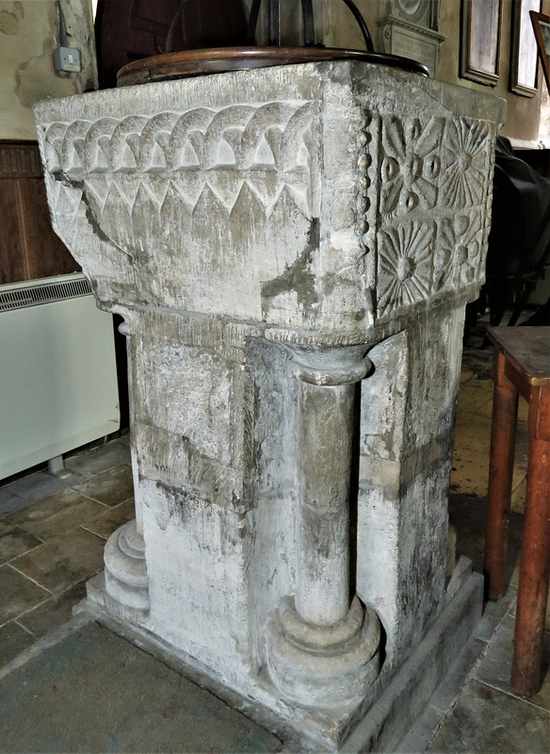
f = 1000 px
[INFO] depth of the grey stone tile @ (56, 515): 2.63 m.
[INFO] camera-nearest of the stone column shaft @ (323, 501) and the table leg @ (499, 475): The stone column shaft.
[INFO] estimated depth of the wooden circular rim @ (250, 61): 1.53 m.
